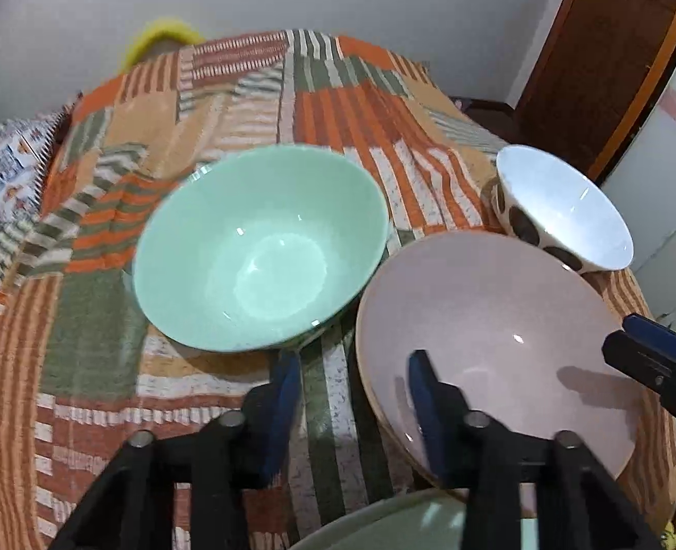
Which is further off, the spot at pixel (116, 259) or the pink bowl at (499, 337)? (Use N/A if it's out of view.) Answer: the spot at pixel (116, 259)
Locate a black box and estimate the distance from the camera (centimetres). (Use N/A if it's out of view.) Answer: N/A
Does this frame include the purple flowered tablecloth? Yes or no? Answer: no
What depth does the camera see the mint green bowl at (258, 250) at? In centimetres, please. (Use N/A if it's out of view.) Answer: 21 centimeters
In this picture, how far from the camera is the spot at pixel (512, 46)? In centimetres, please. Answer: 138 centimeters
